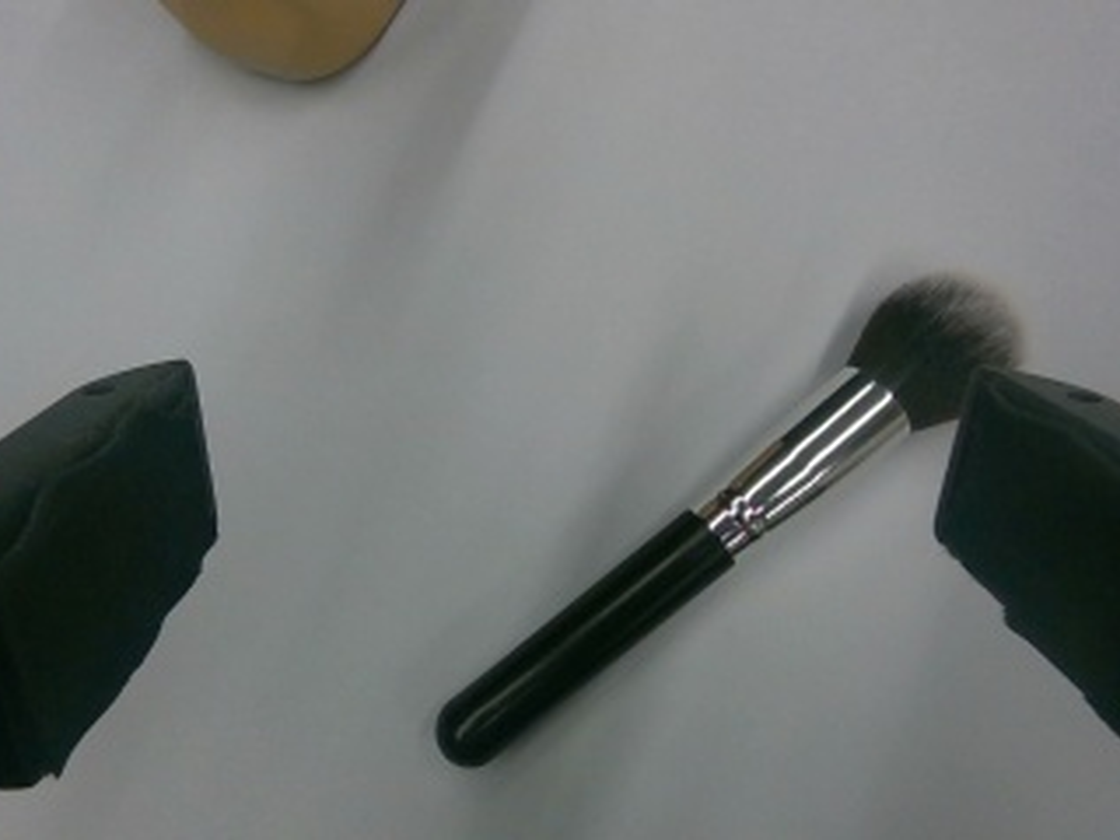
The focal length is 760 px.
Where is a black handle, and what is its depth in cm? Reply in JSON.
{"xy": [684, 558], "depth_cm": 17.5}
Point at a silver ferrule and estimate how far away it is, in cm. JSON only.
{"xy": [848, 421], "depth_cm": 17.2}
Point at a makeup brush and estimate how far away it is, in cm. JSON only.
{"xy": [939, 327], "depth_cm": 16.9}
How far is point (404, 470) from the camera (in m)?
0.198
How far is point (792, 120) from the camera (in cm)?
20.2
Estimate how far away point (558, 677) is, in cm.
17.6
